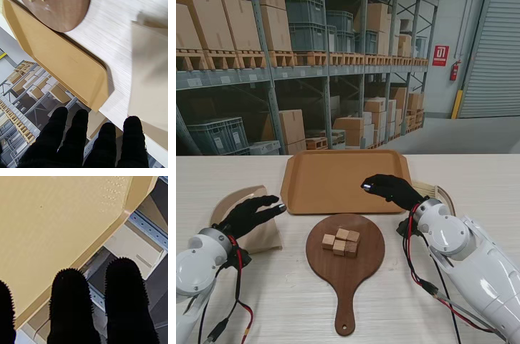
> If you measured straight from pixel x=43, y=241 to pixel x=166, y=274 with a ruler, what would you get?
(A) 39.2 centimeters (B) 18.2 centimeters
A
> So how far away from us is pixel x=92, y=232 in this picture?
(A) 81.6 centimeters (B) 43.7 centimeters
B
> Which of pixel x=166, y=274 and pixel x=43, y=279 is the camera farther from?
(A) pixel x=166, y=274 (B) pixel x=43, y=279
A
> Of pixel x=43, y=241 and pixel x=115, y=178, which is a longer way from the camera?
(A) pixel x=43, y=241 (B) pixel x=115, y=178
B
